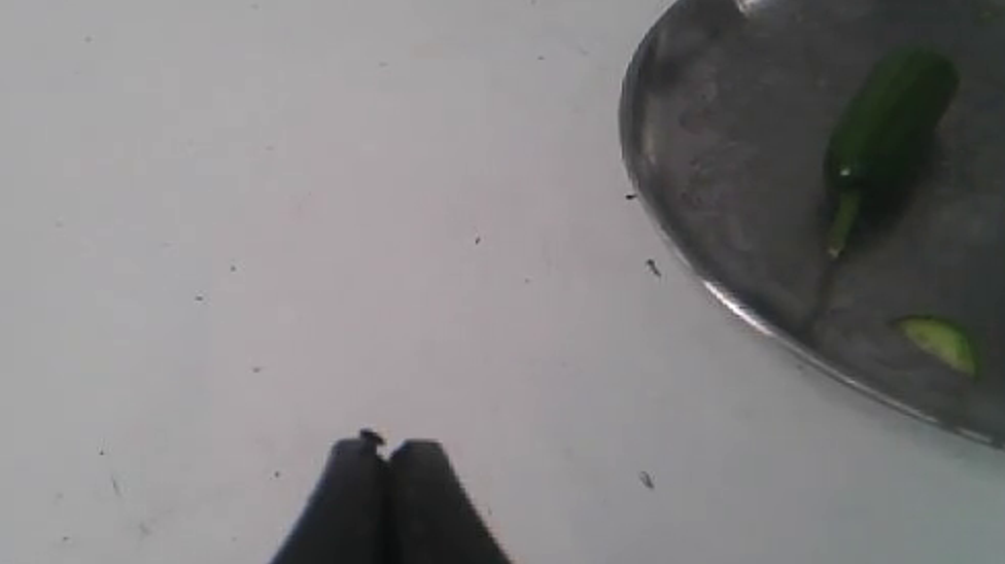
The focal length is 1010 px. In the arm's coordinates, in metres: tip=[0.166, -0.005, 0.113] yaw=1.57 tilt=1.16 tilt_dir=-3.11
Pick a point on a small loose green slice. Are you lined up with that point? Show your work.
Small loose green slice: pixel (938, 344)
Where the gripper would land if it went straight down: below the image
Gap right in the image ~ 0.140 m
Gap up in the image ~ 0.112 m
Image right, in the arm's axes = (cos(yaw), sin(yaw)) = (cos(1.57), sin(1.57)) = (0.001, 1.000)
Image up, in the arm's axes = (-sin(yaw), cos(yaw)) = (-1.000, 0.001)
Move = gap right * image right + gap up * image up = 0.140 * (0.001, 1.000) + 0.112 * (-1.000, 0.001) = (-0.112, 0.140) m
Target = tip + move = (0.166, -0.005) + (-0.112, 0.140) = (0.054, 0.135) m
Length of the move = sqrt((-0.112)**2 + 0.140**2) = 0.179 m
Lined up (within 0.02 m)? 0.179 >= 0.02, so no
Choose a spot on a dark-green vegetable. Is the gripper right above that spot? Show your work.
Dark-green vegetable: pixel (884, 126)
Where the gripper would land if it went straight down: below the image
Gap right in the image ~ 0.148 m
Gap up in the image ~ 0.186 m
Image right, in the arm's axes = (cos(yaw), sin(yaw)) = (cos(1.57), sin(1.57)) = (0.001, 1.000)
Image up, in the arm's axes = (-sin(yaw), cos(yaw)) = (-1.000, 0.001)
Move = gap right * image right + gap up * image up = 0.148 * (0.001, 1.000) + 0.186 * (-1.000, 0.001) = (-0.186, 0.148) m
Target = tip + move = (0.166, -0.005) + (-0.186, 0.148) = (-0.020, 0.143) m
Length of the move = sqrt((-0.186)**2 + 0.148**2) = 0.238 m
Lined up (within 0.02 m)? 0.238 >= 0.02, so no
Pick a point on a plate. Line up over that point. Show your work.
Plate: pixel (728, 147)
Where the gripper would land if it went straight down: below the image
Gap right in the image ~ 0.108 m
Gap up in the image ~ 0.201 m
Image right, in the arm's axes = (cos(yaw), sin(yaw)) = (cos(1.57), sin(1.57)) = (0.001, 1.000)
Image up, in the arm's axes = (-sin(yaw), cos(yaw)) = (-1.000, 0.001)
Move = gap right * image right + gap up * image up = 0.108 * (0.001, 1.000) + 0.201 * (-1.000, 0.001) = (-0.201, 0.108) m
Target = tip + move = (0.166, -0.005) + (-0.201, 0.108) = (-0.035, 0.103) m
Length of the move = sqrt((-0.201)**2 + 0.108**2) = 0.228 m
Lined up to begin with (within 0.02 m)? 0.228 >= 0.02, so no
